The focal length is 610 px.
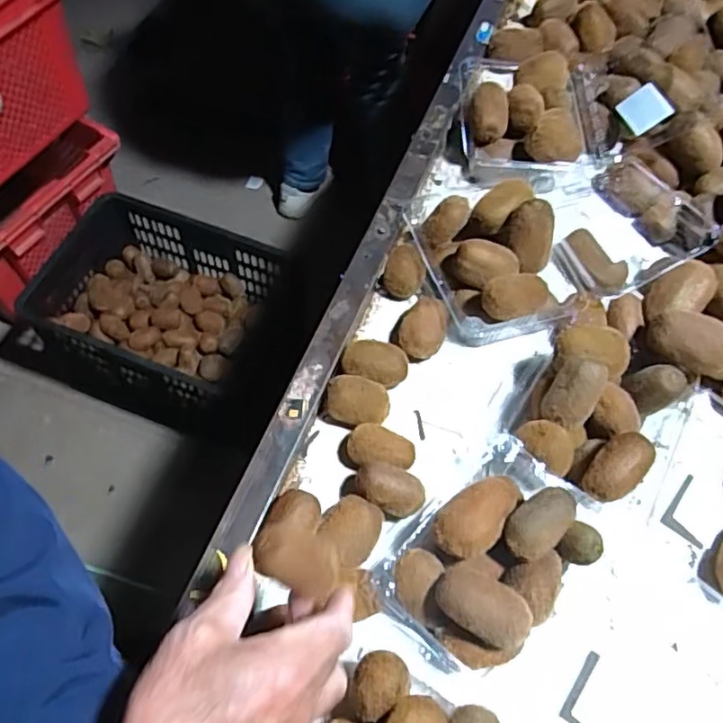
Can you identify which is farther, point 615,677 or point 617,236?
point 617,236

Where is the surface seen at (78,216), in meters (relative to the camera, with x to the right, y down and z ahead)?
(-0.617, -0.313, 1.358)

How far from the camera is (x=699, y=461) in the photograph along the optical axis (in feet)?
1.785

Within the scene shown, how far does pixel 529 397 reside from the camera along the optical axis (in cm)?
54.1

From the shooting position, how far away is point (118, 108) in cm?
175.9

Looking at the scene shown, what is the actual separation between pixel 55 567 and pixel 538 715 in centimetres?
35.3

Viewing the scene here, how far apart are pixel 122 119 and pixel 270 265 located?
0.806 m

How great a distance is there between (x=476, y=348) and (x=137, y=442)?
979mm

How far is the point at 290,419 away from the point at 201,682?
0.868ft

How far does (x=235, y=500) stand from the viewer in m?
0.478

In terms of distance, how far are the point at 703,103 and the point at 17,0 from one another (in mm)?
1183

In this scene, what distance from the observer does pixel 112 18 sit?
6.671 feet

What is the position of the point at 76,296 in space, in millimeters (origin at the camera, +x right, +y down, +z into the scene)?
(-624, -140, 1351)

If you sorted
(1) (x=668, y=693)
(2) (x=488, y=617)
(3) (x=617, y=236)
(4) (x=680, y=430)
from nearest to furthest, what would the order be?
1. (2) (x=488, y=617)
2. (1) (x=668, y=693)
3. (4) (x=680, y=430)
4. (3) (x=617, y=236)

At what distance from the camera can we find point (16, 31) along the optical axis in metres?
1.170

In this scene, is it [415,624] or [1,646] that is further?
[415,624]

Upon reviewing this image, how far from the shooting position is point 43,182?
1.341 meters

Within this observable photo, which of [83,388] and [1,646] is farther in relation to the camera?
[83,388]

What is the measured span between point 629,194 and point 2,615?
2.193 ft

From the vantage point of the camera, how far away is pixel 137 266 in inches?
55.22

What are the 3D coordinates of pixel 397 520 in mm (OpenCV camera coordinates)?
(30, 134, 507)

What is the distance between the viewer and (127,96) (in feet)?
5.779

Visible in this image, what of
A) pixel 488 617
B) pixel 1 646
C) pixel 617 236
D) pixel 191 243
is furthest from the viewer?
pixel 191 243
